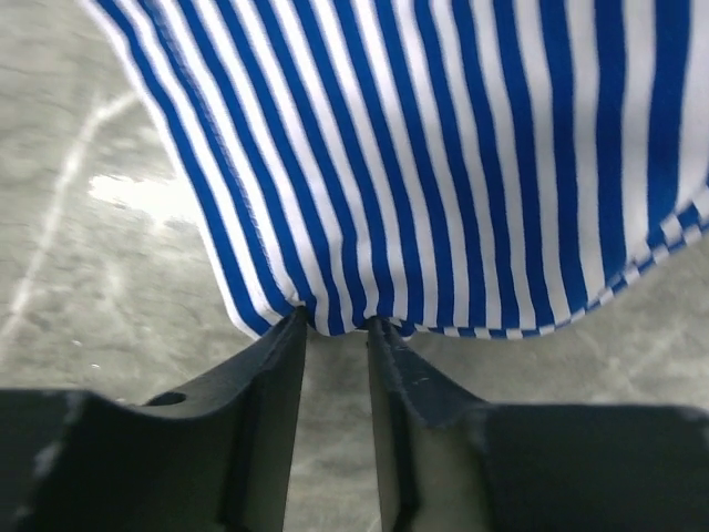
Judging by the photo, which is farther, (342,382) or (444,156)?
(342,382)

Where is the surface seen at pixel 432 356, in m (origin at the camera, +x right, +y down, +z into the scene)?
(0.030, 0.033, 0.163)

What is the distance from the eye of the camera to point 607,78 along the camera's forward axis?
4.76 inches

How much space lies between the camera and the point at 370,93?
123mm

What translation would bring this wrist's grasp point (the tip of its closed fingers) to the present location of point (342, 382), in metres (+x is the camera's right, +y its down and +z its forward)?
(0.002, 0.026, 0.016)

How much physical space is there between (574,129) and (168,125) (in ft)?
0.396

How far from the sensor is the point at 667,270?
0.155m

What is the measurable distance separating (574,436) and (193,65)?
0.132 meters

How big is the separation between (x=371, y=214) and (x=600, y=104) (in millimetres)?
73

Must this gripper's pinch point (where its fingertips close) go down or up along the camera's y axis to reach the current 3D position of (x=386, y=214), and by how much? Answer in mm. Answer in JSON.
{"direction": "up", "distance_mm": 35}

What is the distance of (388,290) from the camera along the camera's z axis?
5.65 inches

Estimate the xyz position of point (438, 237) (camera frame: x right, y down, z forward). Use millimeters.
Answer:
(27, -10, 138)

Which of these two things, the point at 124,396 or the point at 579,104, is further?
the point at 124,396

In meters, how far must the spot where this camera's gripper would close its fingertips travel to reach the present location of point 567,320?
0.083

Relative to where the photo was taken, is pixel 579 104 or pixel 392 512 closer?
pixel 392 512

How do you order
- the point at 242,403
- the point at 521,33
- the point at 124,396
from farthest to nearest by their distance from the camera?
the point at 124,396, the point at 521,33, the point at 242,403

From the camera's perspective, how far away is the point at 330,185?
0.133 metres

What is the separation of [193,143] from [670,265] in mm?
168

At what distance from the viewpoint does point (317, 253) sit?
0.139m

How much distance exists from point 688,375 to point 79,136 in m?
0.236

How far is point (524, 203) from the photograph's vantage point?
134mm

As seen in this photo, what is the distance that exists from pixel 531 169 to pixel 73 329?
0.534ft

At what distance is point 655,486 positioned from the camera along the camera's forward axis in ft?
0.098

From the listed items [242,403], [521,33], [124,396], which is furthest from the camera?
[124,396]

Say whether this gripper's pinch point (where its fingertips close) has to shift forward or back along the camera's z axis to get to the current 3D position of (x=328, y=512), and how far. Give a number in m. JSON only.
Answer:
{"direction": "forward", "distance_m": 0.039}

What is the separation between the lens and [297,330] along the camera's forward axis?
4.90 inches

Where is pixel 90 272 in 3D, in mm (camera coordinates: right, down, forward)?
(-88, 1, 145)
